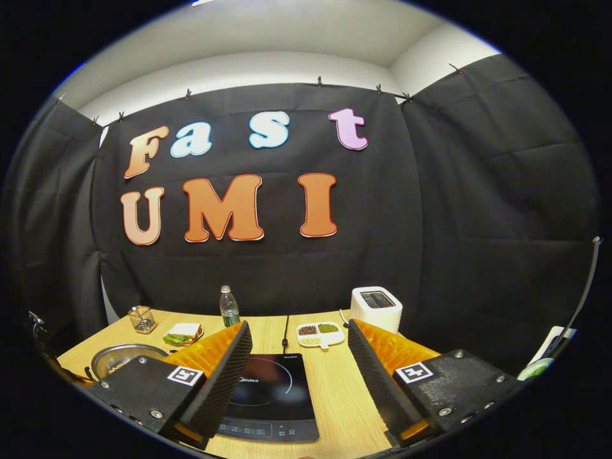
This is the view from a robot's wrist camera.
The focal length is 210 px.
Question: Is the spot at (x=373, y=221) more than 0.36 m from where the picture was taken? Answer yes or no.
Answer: yes

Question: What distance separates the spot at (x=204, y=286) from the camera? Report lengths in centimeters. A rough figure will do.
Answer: Its depth is about 82 cm.

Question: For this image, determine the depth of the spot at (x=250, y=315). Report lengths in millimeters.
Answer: Depth: 846 mm.

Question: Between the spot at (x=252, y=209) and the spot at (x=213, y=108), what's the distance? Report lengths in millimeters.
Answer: roughly 702 mm

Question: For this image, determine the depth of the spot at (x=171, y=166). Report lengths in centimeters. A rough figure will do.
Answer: It's 79 cm away.

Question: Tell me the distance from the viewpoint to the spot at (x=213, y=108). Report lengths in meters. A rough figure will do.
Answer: It's 0.82 m away.

